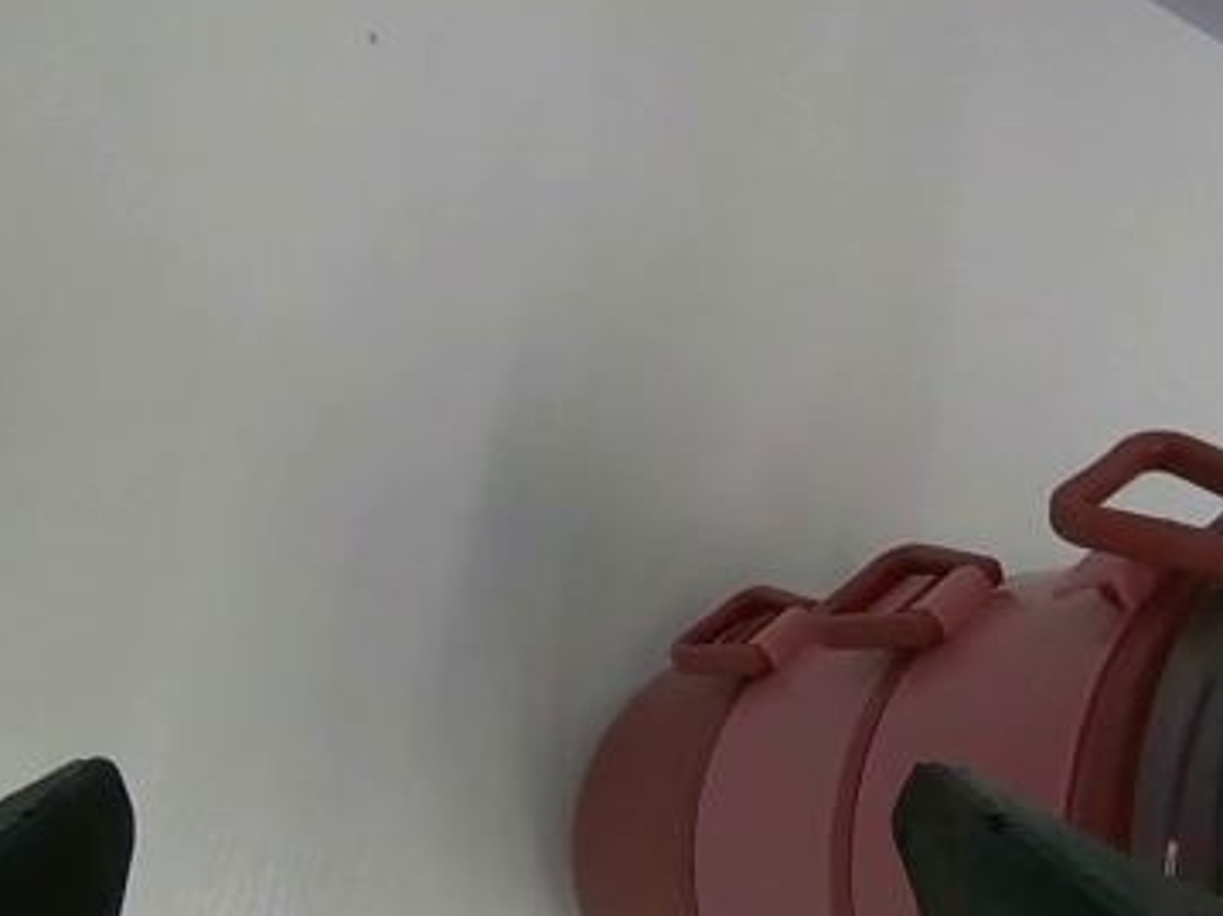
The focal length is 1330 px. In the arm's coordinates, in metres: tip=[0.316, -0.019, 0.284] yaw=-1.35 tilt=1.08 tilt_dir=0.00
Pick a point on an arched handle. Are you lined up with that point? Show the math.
Arched handle: at (1085, 515)
Going straight down, the gripper lands at: (186, 828)
Error right in the image ~ 0.133 m
Error up in the image ~ 0.058 m
Image right, in the arm's axes = (cos(yaw), sin(yaw)) = (cos(-1.35), sin(-1.35)) = (0.219, -0.976)
Image up, in the arm's axes = (-sin(yaw), cos(yaw)) = (0.976, 0.219)
Move = error right * image right + error up * image up = 0.133 * (0.219, -0.976) + 0.058 * (0.976, 0.219) = (0.086, -0.117) m
Target = tip + move = (0.316, -0.019) + (0.086, -0.117) = (0.402, -0.136) m
Distance to move = sqrt(0.086**2 + (-0.117)**2) = 0.145 m
Lined up (within 0.02 m)? 0.145 >= 0.02, so no
